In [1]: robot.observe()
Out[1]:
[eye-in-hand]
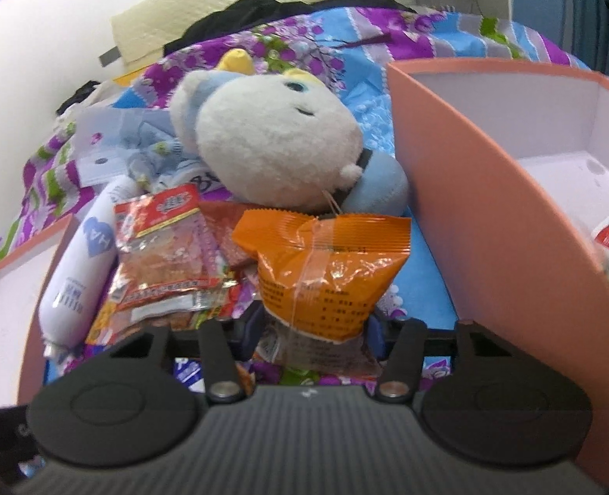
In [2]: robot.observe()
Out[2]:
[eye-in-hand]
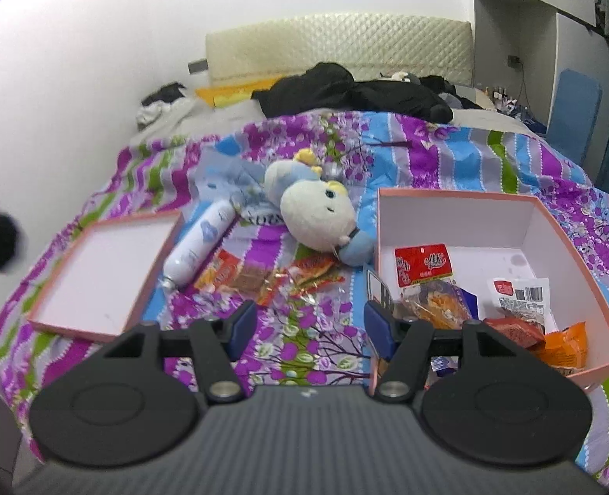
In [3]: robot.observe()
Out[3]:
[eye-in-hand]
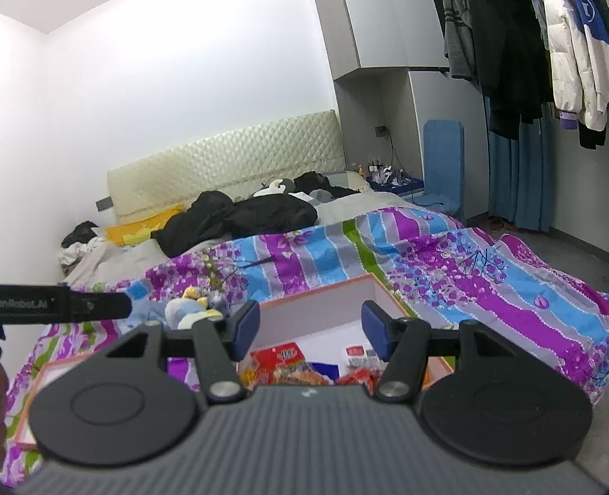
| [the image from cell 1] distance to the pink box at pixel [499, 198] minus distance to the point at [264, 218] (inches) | -2 |
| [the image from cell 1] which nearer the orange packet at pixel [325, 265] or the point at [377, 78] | orange packet at pixel [325, 265] |
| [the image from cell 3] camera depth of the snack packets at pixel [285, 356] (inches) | 20 |
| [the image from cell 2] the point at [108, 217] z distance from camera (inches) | 28 |
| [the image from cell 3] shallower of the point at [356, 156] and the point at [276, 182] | point at [276, 182] |
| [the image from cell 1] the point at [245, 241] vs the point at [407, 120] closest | point at [245, 241] |
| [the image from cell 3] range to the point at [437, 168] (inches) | 67 |
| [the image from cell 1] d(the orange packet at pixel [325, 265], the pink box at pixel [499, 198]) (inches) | 3 |
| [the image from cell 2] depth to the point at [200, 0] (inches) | 54 |
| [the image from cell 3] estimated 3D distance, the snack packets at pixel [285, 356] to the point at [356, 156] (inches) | 76 |
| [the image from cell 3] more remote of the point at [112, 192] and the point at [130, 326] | point at [112, 192] |
